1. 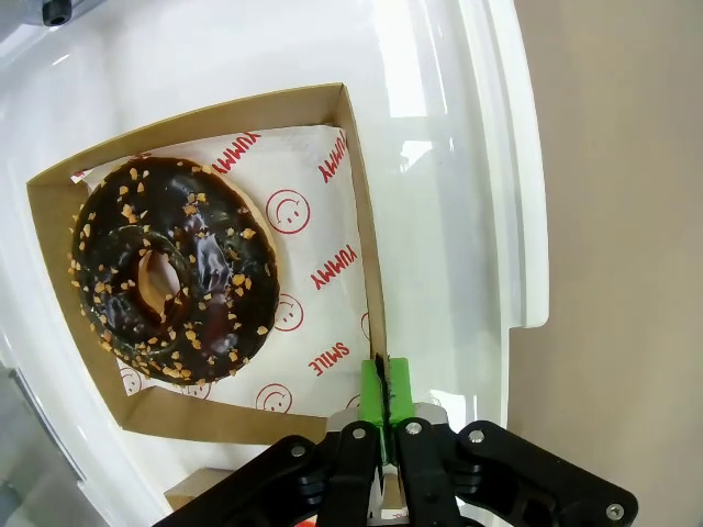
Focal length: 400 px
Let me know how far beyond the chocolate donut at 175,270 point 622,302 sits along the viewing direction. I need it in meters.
Approximately 0.028 m.
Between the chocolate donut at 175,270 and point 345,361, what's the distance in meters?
Approximately 0.086 m.
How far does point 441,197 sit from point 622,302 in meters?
Approximately 0.123 m.
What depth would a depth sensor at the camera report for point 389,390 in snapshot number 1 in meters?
Approximately 0.127 m.
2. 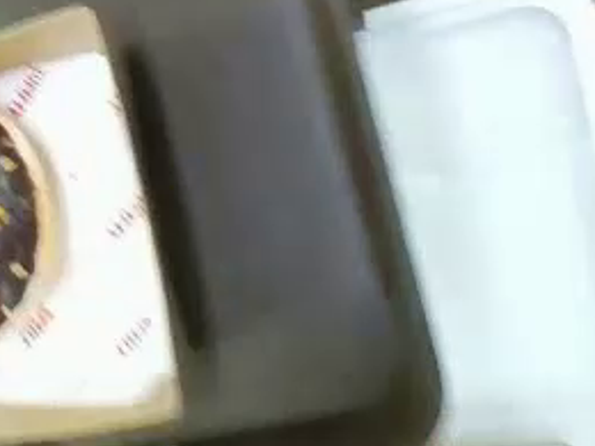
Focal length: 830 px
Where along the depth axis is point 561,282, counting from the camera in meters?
Approximately 0.463 m.
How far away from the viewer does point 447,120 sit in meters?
Approximately 0.461 m.
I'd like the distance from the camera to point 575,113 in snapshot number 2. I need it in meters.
Approximately 0.449 m.
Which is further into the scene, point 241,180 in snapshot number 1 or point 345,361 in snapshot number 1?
Point 345,361 in snapshot number 1.
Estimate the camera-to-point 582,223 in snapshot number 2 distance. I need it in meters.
Approximately 0.458 m.
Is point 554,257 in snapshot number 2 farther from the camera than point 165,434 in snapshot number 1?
Yes.
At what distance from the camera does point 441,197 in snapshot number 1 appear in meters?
Approximately 0.155 m.
